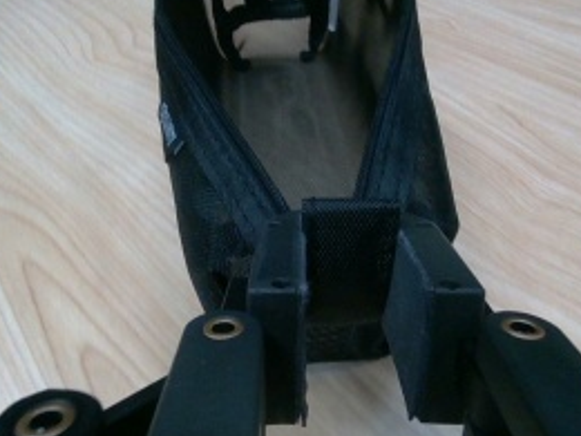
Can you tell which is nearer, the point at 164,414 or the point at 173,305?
the point at 164,414

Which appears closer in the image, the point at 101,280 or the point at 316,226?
the point at 316,226

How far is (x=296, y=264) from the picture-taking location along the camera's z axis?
0.08 m

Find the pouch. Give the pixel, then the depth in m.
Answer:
(305,108), 0.254 m

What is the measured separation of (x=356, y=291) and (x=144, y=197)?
5.45 inches

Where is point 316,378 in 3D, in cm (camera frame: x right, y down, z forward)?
(0.8, 5.1, 15.2)

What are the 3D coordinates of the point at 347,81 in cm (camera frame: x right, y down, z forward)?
(3.0, -7.2, 26.0)

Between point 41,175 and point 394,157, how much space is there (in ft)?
0.56

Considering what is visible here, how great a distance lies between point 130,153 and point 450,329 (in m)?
0.19

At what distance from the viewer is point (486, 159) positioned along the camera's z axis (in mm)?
226

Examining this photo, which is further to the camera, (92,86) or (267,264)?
(92,86)

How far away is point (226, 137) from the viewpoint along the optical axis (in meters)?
0.13

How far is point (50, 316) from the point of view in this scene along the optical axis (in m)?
0.17

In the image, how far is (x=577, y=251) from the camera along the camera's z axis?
0.19 meters

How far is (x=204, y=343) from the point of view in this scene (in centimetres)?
6.8

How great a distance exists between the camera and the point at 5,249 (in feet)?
0.63

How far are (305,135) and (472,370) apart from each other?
7.02 inches

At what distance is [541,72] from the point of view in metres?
0.28
